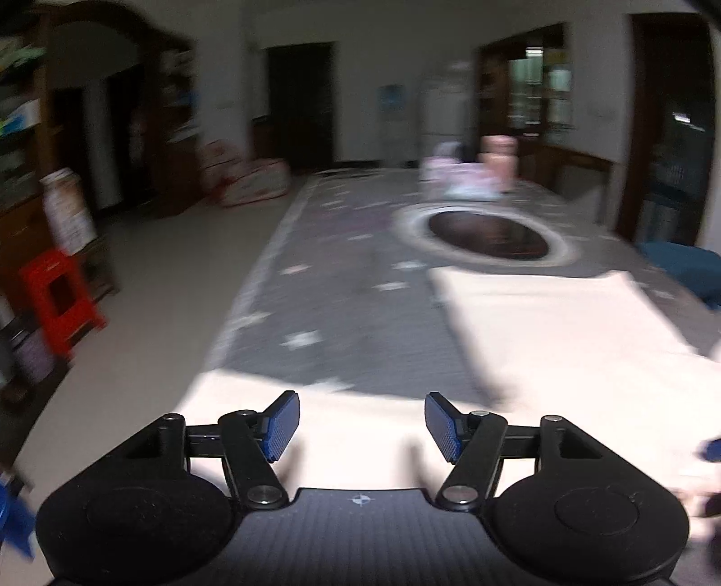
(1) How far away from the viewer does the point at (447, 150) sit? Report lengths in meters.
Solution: approximately 0.839 m
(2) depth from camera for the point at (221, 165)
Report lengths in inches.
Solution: approximately 134.7 in
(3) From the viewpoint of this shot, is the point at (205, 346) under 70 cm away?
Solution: no
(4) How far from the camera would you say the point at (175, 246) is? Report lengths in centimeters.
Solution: approximately 232.4 cm
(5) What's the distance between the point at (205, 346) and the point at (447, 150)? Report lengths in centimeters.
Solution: approximately 119.5 cm
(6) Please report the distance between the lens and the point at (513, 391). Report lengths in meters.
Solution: approximately 0.217 m
